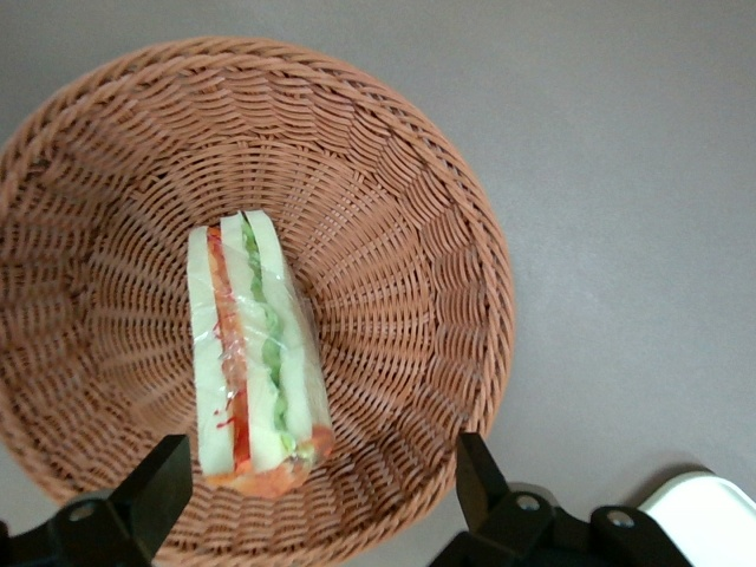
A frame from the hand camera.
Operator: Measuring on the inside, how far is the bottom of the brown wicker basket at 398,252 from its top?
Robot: ~4 centimeters
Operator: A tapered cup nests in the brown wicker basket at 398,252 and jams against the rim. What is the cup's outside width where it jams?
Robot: ~27 centimeters
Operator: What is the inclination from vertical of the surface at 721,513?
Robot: ~87°
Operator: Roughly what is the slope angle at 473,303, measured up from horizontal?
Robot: ~61°
